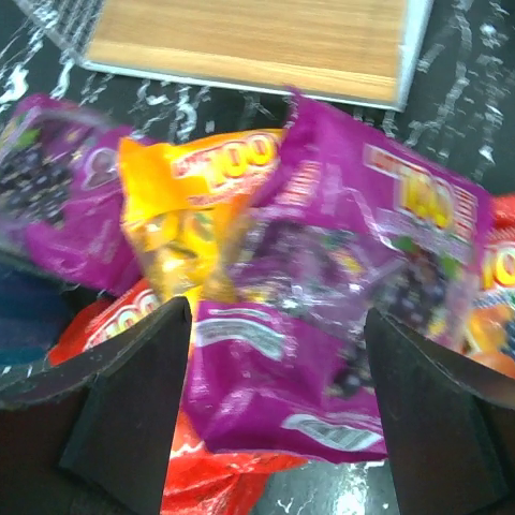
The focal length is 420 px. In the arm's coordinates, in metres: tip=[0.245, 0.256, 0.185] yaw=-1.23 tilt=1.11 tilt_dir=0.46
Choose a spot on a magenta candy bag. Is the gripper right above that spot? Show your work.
Magenta candy bag: at (357, 225)
Spot straight below the gripper: (299, 327)
Offset right in the image ≈ 0.030 m
Offset up in the image ≈ 0.039 m
Image right, in the arm's axes = (cos(yaw), sin(yaw)) = (cos(-1.23), sin(-1.23)) = (0.334, -0.942)
Image up, in the arm's axes = (-sin(yaw), cos(yaw)) = (0.942, 0.334)
Move = offset right × image right + offset up × image up = 0.030 × (0.334, -0.942) + 0.039 × (0.942, 0.334) = (0.047, -0.015) m
Target = tip + move = (0.245, 0.256) + (0.047, -0.015) = (0.292, 0.241) m
Length of the move = √(0.047² + (-0.015)²) = 0.049 m
Lined up (within 0.02 m)? 0.049 ≥ 0.02, so no
